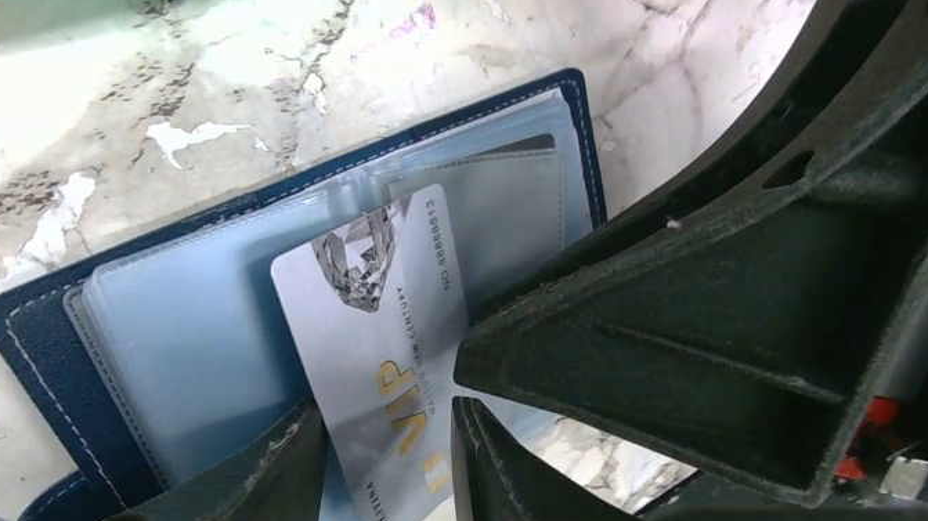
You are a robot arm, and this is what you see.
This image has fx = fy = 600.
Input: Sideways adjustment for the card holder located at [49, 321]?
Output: 65 millimetres left
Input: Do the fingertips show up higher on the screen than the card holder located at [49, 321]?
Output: no
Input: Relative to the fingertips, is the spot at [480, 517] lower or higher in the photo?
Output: lower
